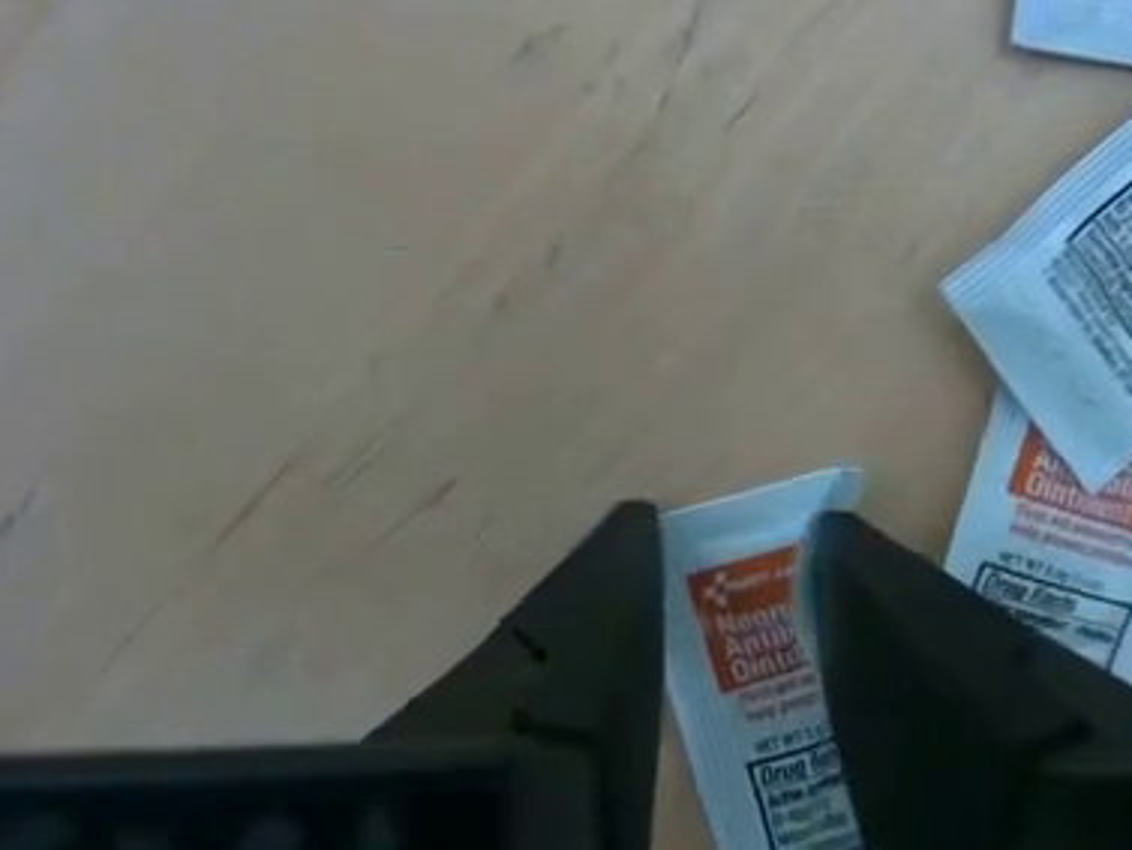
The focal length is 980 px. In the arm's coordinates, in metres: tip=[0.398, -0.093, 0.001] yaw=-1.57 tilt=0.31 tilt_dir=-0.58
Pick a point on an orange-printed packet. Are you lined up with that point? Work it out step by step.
Orange-printed packet: at (746, 650)
Going straight down, the gripper lands at: (744, 549)
Gap right in the picture ~ 0.000 m
Gap up in the picture ~ -0.012 m
Picture right, in the arm's axes = (cos(yaw), sin(yaw)) = (cos(-1.57), sin(-1.57)) = (0.001, -1.000)
Picture up, in the arm's axes = (-sin(yaw), cos(yaw)) = (1.000, 0.001)
Move = gap right * picture right + gap up * picture up = 0.000 * (0.001, -1.000) + (-0.012) * (1.000, 0.001) = (-0.012, 0.000) m
Goal = tip + move = (0.398, -0.093) + (-0.012, 0.000) = (0.386, -0.093) m
Distance to move = sqrt((-0.012)**2 + 0.000**2) = 0.012 m
Lined up (within 0.02 m)? 0.012 < 0.02, so yes
